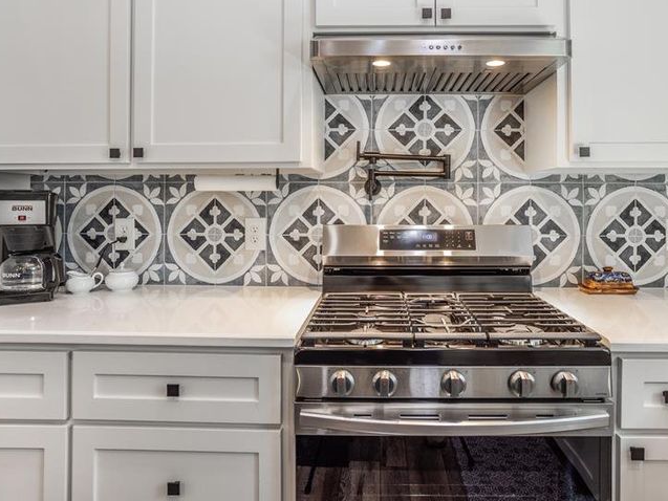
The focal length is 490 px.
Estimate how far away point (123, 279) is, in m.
1.838
